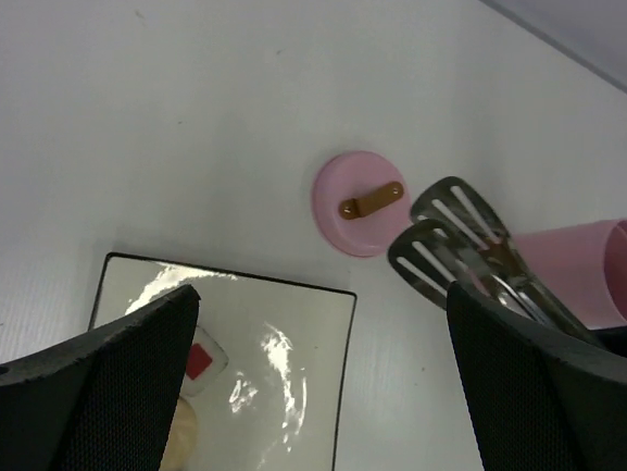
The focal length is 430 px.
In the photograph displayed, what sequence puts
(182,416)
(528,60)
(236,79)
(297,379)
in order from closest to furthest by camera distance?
(182,416) → (297,379) → (236,79) → (528,60)

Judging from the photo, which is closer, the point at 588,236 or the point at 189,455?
the point at 189,455

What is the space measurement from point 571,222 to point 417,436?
0.381m

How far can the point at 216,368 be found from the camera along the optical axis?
0.327 meters

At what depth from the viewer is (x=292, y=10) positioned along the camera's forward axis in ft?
1.444

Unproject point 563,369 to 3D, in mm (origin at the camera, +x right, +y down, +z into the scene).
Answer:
(45, 24, 74)

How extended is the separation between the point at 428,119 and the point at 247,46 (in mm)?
224

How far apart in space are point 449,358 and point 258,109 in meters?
0.331

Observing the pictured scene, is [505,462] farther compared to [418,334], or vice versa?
[418,334]

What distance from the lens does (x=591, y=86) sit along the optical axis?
0.674 m

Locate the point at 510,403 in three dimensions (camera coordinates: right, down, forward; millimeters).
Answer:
(45, 39, 97)

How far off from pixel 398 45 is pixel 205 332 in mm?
388

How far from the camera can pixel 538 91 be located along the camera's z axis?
1.995ft

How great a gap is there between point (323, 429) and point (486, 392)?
301 millimetres

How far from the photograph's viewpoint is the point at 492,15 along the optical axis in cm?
58.6

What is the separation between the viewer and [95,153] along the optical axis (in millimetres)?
338

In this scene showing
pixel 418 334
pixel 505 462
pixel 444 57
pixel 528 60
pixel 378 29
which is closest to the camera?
pixel 505 462

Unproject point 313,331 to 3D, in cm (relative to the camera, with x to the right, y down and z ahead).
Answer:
(0.0, 8.7, 38.8)

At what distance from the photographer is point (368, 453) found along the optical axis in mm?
406

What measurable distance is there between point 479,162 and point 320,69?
0.234 metres

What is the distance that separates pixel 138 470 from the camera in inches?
4.01

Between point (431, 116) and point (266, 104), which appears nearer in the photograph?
point (266, 104)

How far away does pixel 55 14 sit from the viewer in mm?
341
